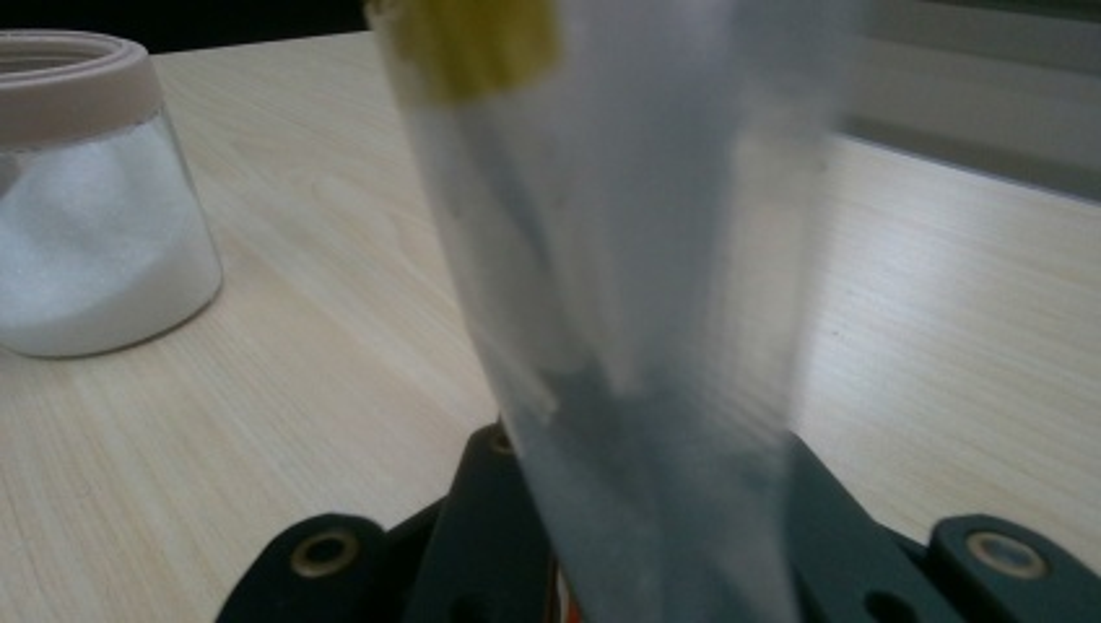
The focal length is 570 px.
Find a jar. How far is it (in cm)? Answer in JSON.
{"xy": [89, 206], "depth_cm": 17.9}
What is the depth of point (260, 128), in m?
0.405
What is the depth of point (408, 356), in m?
0.210
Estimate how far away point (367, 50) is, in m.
0.602
